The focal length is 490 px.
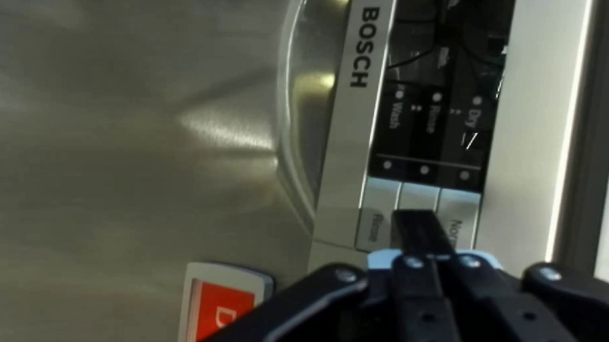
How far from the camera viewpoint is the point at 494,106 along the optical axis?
177mm

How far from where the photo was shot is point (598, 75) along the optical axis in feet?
0.561

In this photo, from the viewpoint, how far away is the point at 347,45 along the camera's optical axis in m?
0.203

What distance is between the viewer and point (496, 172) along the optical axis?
6.90 inches

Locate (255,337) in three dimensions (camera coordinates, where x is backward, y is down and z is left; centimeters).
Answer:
(-9.7, 3.3, 1.0)

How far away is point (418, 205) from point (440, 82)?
4.8cm

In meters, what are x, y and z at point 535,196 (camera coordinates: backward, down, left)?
(-0.169, 0.009, -0.082)

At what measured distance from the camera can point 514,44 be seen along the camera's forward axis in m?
0.176

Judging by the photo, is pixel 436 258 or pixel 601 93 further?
pixel 601 93

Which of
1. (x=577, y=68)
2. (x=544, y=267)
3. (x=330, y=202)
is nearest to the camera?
(x=544, y=267)

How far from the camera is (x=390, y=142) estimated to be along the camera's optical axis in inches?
7.54

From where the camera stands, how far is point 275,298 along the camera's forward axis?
11.2 centimetres

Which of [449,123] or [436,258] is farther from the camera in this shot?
[449,123]

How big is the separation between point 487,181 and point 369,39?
0.244ft

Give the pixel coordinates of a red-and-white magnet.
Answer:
(223, 303)

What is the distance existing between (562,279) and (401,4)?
0.126 metres

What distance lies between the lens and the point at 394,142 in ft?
0.627
